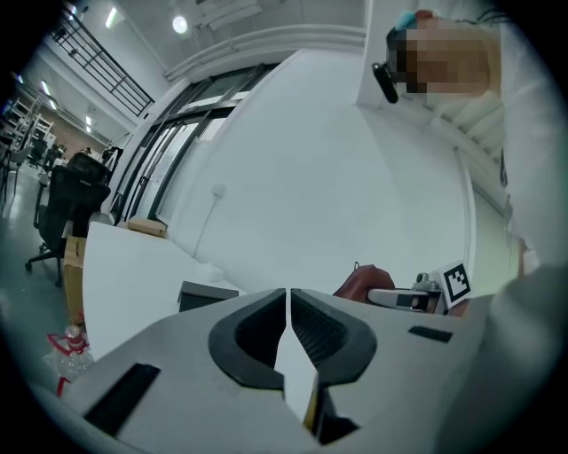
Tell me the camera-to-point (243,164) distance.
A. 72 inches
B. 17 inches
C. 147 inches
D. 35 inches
D
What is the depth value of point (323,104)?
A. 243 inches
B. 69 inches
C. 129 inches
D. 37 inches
D
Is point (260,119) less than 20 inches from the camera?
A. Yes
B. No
B
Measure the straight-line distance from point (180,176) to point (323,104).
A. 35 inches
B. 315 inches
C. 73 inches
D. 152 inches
C
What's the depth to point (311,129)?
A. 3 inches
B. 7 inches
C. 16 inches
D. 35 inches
D
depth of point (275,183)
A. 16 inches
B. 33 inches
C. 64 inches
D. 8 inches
B
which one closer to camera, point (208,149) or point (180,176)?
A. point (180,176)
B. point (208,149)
B
